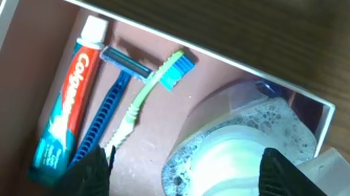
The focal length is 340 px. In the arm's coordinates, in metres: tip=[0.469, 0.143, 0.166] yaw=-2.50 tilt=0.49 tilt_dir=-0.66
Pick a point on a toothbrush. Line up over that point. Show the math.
Toothbrush: pixel (136, 107)
Spot straight below the gripper: (216, 104)
Offset right in the picture ≈ -0.061 m
Offset up in the picture ≈ -0.003 m
Picture right, in the arm's axes = (cos(yaw), sin(yaw)) = (cos(-2.50), sin(-2.50)) = (-0.801, -0.598)
Picture up, in the arm's axes = (-sin(yaw), cos(yaw)) = (0.598, -0.801)
Move = offset right · picture right + offset up · picture up = -0.061 · (-0.801, -0.598) + (-0.003) · (0.598, -0.801) = (0.047, 0.039) m
Goal = tip + move = (0.469, 0.143) + (0.047, 0.039) = (0.516, 0.182) m
Distance to move = √(0.047² + 0.039²) = 0.061 m
Already lined up (within 0.02 m)? 0.061 ≥ 0.02, so no
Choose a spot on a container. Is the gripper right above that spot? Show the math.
Container: pixel (23, 63)
Spot straight below the gripper: (216, 104)
Offset right in the picture ≈ -0.125 m
Offset up in the picture ≈ 0.031 m
Picture right, in the arm's axes = (cos(yaw), sin(yaw)) = (cos(-2.50), sin(-2.50)) = (-0.801, -0.598)
Picture up, in the arm's axes = (-sin(yaw), cos(yaw)) = (0.598, -0.801)
Move = offset right · picture right + offset up · picture up = -0.125 · (-0.801, -0.598) + 0.031 · (0.598, -0.801) = (0.119, 0.050) m
Goal = tip + move = (0.469, 0.143) + (0.119, 0.050) = (0.588, 0.193) m
Distance to move = √(0.119² + 0.050²) = 0.129 m
Lined up (within 0.02 m)? 0.129 ≥ 0.02, so no
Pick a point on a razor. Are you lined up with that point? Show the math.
Razor: pixel (108, 100)
Spot straight below the gripper: (216, 104)
Offset right in the picture ≈ -0.085 m
Offset up in the picture ≈ 0.002 m
Picture right, in the arm's axes = (cos(yaw), sin(yaw)) = (cos(-2.50), sin(-2.50)) = (-0.801, -0.598)
Picture up, in the arm's axes = (-sin(yaw), cos(yaw)) = (0.598, -0.801)
Move = offset right · picture right + offset up · picture up = -0.085 · (-0.801, -0.598) + 0.002 · (0.598, -0.801) = (0.069, 0.049) m
Goal = tip + move = (0.469, 0.143) + (0.069, 0.049) = (0.538, 0.192) m
Distance to move = √(0.069² + 0.049²) = 0.085 m
Lined up (within 0.02 m)? 0.085 ≥ 0.02, so no
